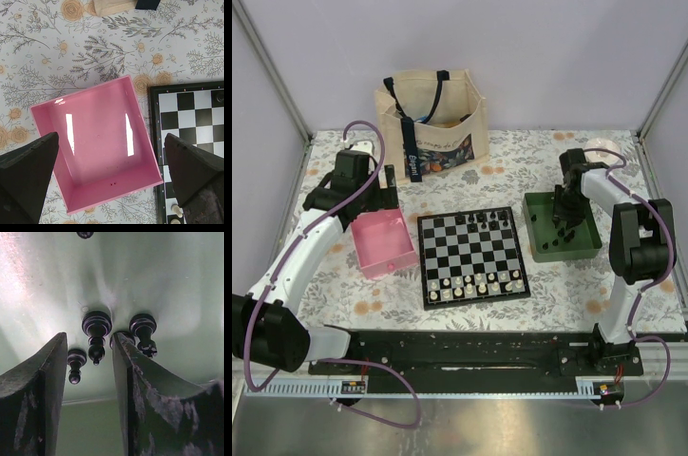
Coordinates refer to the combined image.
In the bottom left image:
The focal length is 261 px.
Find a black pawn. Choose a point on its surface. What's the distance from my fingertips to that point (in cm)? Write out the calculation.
Where the fingertips would meet: pixel (87, 341), depth: about 14.9 cm
Black pawn: pixel (75, 363), depth: about 18.5 cm
Ahead = object depth - fingertip depth = 18.5 - 14.9 = 3.6 cm
Right of the fingertips: about -0.9 cm
Down from the fingertips: about 2.0 cm
Distance = sqrt(ahead^2 + right^2 + down^2) = sqrt(3.6^2 + (-0.9)^2 + 2.0^2) = 4.2 cm
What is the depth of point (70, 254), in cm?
14.4
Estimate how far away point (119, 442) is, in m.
0.189
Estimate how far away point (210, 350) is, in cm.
18.6
